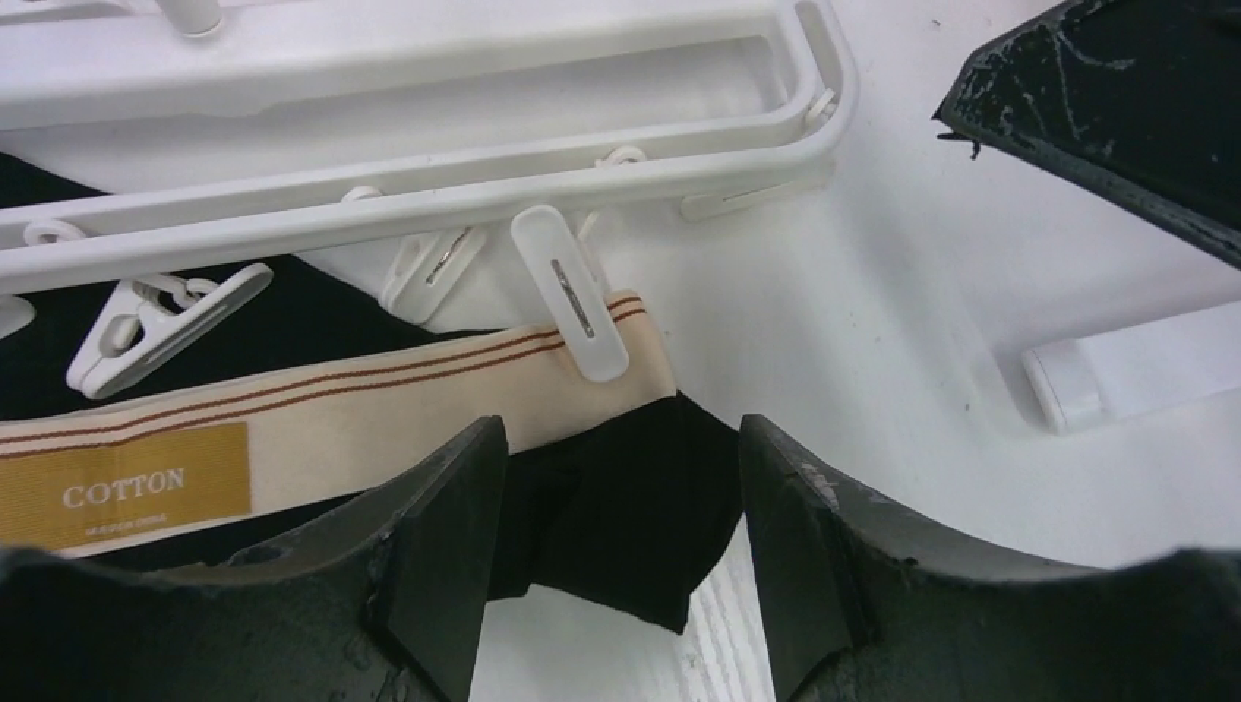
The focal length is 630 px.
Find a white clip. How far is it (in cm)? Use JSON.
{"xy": [545, 240], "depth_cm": 16.8}
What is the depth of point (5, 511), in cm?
14.4
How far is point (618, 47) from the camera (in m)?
0.194
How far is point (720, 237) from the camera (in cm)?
22.0
